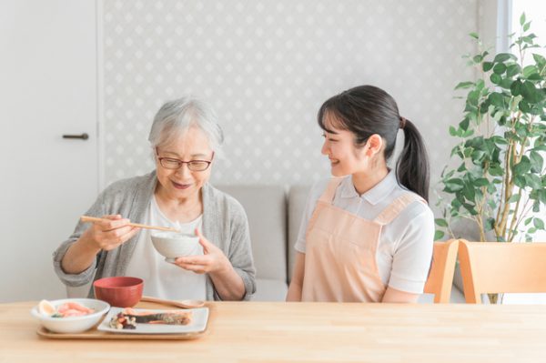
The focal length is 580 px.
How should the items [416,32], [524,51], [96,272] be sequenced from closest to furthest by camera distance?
1. [96,272]
2. [524,51]
3. [416,32]

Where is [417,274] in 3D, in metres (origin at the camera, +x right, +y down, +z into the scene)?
(0.38, 0.24, 1.52)

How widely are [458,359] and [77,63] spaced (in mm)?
3036

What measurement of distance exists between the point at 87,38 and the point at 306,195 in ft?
5.33

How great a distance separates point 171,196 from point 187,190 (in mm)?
118

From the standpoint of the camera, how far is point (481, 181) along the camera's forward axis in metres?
2.54

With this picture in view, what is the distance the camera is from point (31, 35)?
3.50 meters

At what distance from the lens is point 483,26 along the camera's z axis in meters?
3.40

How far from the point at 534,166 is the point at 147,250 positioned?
1679 millimetres

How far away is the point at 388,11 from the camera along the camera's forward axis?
3447 millimetres

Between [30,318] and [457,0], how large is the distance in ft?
9.93

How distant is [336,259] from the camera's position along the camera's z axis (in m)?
1.63

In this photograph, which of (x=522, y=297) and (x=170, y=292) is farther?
(x=522, y=297)

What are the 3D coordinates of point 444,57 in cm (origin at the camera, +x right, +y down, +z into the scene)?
(102, -74, 347)

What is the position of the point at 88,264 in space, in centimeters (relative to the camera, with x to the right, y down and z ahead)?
(-51, 23, 161)

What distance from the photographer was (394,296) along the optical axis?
1519mm

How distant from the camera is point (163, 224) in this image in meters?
1.77

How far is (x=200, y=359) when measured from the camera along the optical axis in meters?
1.08

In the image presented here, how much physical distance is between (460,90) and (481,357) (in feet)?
8.51

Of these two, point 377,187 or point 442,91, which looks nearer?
point 377,187

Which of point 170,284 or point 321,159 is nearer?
point 170,284

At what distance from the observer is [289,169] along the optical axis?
351 centimetres

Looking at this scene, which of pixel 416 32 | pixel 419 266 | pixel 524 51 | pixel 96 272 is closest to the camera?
pixel 419 266
